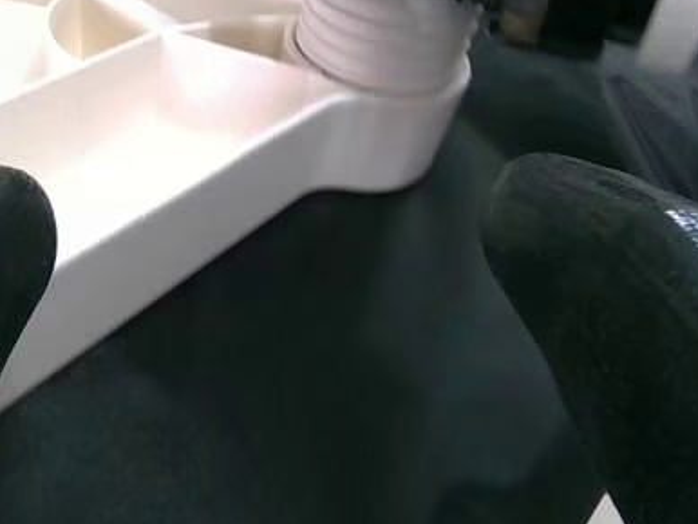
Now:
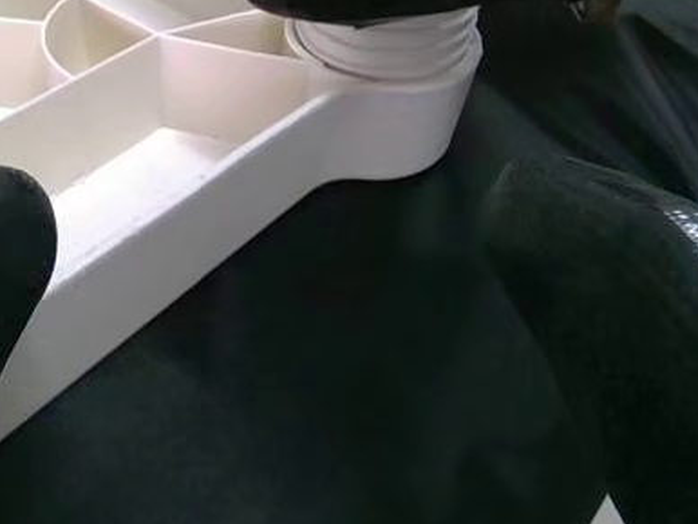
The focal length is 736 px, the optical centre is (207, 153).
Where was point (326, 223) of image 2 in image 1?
[309, 232]
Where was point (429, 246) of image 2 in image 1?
[411, 262]
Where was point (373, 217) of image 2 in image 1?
[356, 230]
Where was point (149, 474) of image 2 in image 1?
[123, 474]
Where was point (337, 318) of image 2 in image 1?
[318, 328]
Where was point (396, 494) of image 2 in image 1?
[374, 506]
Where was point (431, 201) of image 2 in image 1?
[413, 218]
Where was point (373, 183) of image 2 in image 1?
[357, 196]
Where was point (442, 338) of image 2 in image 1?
[422, 354]
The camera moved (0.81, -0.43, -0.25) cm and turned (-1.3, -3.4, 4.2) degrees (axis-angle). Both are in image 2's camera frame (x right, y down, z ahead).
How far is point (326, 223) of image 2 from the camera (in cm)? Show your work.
In image 1: (309, 232)
Lens distortion: small
With the camera's turn undone = (309, 232) rotated by (1.3, 3.4, -4.2) degrees = (359, 207)
Shift in x = 359 − 326 = 33 px
Pixels from centre = 359 − 207 = 152 px
Depth = (focal length × move right − pixels from centre × move ahead) / shift = (736 × 0.81 − 152 × (-0.25)) / 33 = (596.16 − (-38)) / 33 = 634.16 / 33 = 19.2 cm
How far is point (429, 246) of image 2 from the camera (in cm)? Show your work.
In image 1: (411, 262)
Lens distortion: small
With the camera's turn undone = (411, 262) rotated by (1.3, 3.4, -4.2) degrees = (465, 230)
Shift in x = 465 − 429 = 36 px
Pixels from centre = 465 − 207 = 258 px
Depth = (focal length × move right − pixels from centre × move ahead) / shift = (736 × 0.81 − 258 × (-0.25)) / 36 = (596.16 − (-64.5)) / 36 = 660.66 / 36 = 18.4 cm
